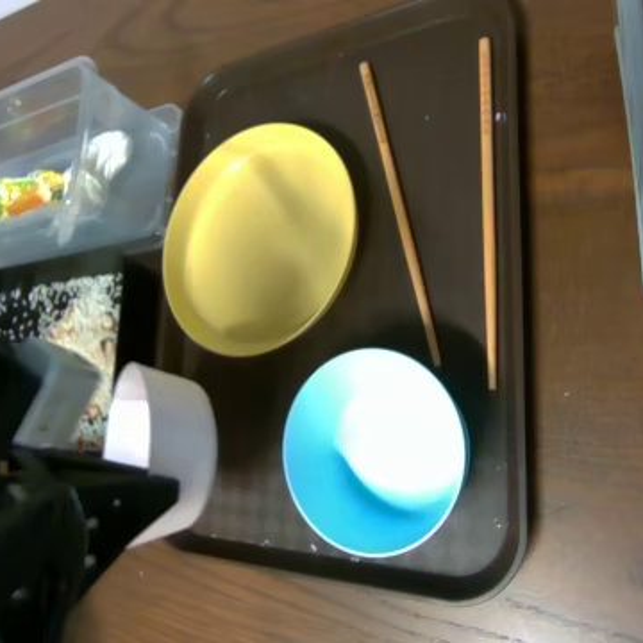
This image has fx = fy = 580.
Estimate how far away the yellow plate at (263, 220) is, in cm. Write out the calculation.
Actual size ~ 18.1 cm
Opposite edges: (232, 355), (289, 126)
Apparent size = sqrt((289 - 232)**2 + (355 - 126)**2) = 236 px
Depth = focal length * actual size / apparent size = 580 * 18.1 / 236 = 44.5 cm
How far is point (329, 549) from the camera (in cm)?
39.0
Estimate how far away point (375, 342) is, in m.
0.398
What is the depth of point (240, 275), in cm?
46.4
